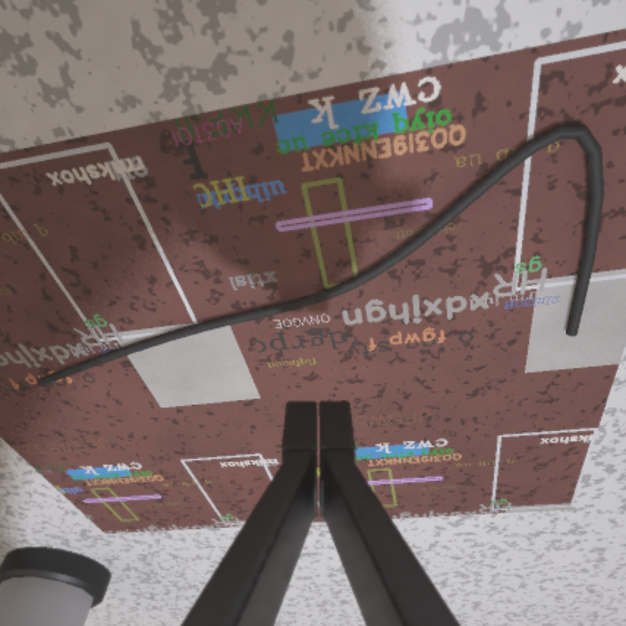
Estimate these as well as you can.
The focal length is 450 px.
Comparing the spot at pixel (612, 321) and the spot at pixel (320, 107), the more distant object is the spot at pixel (612, 321).
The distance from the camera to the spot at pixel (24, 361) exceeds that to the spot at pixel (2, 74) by 0.087 m.
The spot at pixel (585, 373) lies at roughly 0.213 m from the camera.
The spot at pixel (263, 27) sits 0.129 m from the camera.
